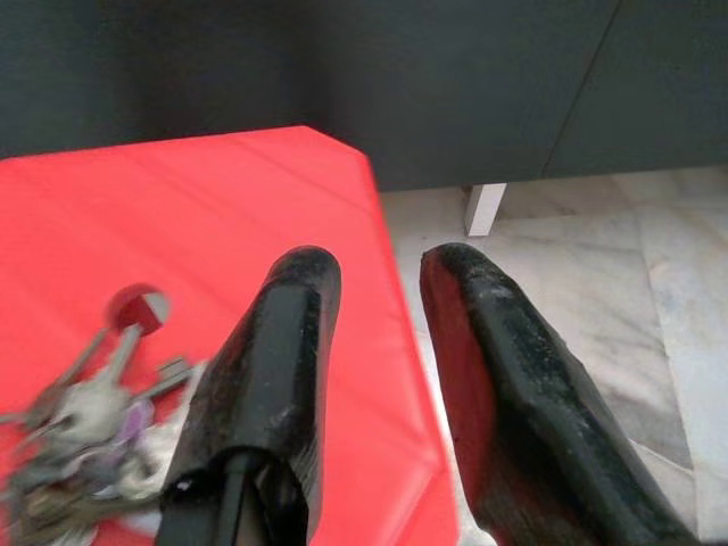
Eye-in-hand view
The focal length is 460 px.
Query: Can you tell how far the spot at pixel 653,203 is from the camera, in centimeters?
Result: 87.5 cm or so.
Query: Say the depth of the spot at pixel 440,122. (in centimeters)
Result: Roughly 51.5 cm.
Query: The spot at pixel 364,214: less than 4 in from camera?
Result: nope
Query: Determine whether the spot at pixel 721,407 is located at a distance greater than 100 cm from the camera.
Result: nope
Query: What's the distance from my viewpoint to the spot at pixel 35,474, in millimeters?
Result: It's roughly 169 mm from the lens.
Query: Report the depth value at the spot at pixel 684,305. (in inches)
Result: Estimated at 29.6 in.
